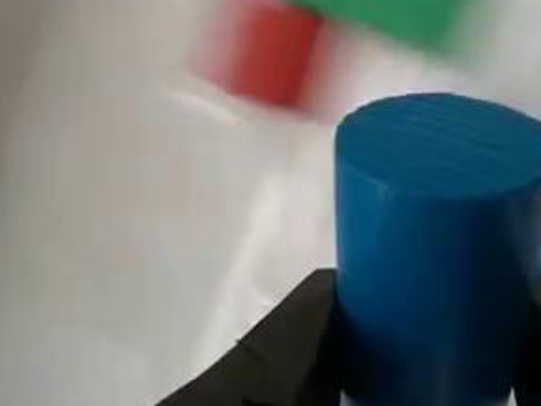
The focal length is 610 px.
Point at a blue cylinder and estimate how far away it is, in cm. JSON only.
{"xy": [444, 287], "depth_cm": 7.3}
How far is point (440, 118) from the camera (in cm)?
8.1
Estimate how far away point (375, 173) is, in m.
0.071
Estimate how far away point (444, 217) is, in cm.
6.8
